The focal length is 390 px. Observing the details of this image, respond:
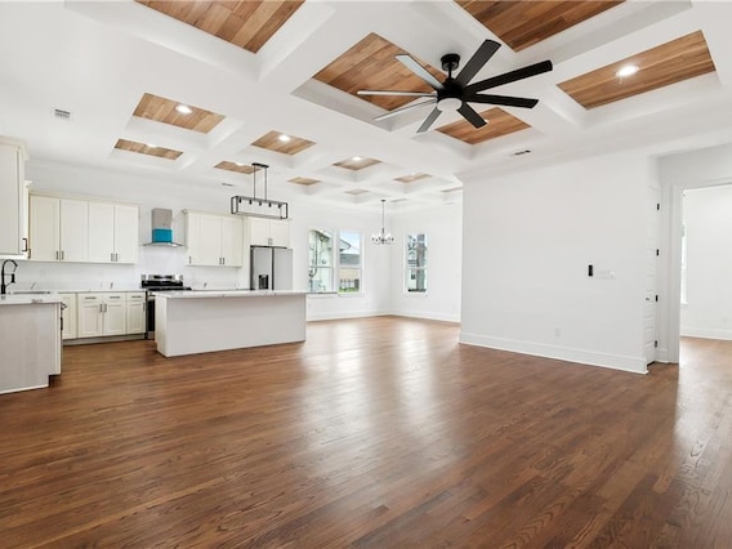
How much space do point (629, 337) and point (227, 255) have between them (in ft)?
23.0

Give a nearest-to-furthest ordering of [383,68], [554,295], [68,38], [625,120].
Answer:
[68,38] < [383,68] < [625,120] < [554,295]

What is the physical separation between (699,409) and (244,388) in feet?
14.0

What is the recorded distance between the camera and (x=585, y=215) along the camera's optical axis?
5506 millimetres

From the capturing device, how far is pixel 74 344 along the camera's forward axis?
608cm

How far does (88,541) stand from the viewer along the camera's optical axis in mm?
1648

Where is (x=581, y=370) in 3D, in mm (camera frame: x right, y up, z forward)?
(2715, -1212, 5014)

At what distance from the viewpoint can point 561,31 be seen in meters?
3.23

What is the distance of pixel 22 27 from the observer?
2.77m

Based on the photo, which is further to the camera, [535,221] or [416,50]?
[535,221]

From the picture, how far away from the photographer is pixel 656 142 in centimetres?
484

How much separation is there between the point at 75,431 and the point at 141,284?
4.90 meters

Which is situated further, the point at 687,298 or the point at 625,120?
the point at 687,298

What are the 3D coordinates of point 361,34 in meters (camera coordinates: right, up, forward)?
(-0.04, 1.83, 2.94)

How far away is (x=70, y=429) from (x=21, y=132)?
4.32 meters

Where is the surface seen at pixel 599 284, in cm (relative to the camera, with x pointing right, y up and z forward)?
(314, -13, 536)

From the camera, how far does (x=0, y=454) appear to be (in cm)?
240

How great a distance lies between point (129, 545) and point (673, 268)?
21.8 feet

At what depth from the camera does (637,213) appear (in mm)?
5079

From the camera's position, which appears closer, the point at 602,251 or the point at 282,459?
the point at 282,459

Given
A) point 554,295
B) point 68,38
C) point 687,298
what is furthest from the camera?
point 687,298

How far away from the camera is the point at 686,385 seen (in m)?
4.39

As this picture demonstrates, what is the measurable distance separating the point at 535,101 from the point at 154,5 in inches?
124
